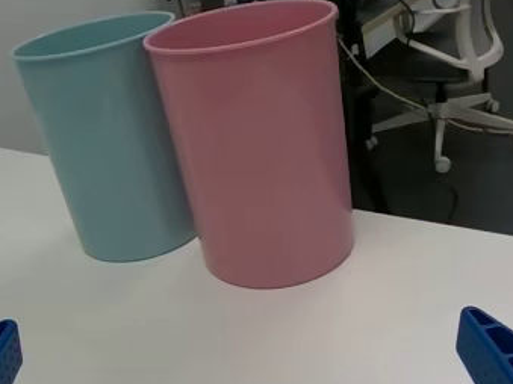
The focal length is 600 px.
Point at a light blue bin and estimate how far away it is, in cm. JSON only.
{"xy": [106, 136], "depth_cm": 54.9}
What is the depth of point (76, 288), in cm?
58.3
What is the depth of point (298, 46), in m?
0.441
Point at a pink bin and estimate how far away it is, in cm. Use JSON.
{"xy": [256, 144], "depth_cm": 46.4}
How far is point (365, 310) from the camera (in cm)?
47.7
